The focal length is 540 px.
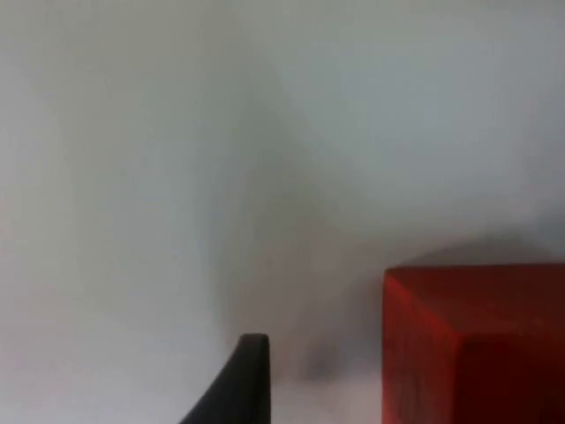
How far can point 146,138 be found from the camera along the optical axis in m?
0.124

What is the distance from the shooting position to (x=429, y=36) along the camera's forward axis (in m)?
0.125

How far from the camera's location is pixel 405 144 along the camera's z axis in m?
0.126

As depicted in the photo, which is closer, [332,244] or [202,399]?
[202,399]

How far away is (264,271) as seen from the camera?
0.128m

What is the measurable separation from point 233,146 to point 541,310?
7.2 cm

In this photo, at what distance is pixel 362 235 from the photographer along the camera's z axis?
0.419 ft

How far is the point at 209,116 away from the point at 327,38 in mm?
32

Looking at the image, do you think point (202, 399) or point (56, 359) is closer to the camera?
point (202, 399)

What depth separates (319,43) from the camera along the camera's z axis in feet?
0.407

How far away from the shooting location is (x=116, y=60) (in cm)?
12.3

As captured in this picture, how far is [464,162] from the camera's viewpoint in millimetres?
127

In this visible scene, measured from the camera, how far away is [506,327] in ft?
0.279

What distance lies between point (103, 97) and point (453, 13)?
8.2 centimetres

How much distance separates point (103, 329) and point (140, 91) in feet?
0.183

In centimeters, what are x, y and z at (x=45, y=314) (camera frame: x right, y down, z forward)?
(-5.6, 2.1, 12.7)

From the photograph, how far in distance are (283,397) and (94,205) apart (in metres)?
0.063

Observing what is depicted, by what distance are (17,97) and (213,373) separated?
0.254 feet

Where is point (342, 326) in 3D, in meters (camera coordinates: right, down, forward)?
(0.013, 0.025, 0.129)

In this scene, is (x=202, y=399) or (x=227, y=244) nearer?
(x=202, y=399)

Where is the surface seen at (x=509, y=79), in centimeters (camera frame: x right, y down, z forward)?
(5.2, -3.3, 12.6)
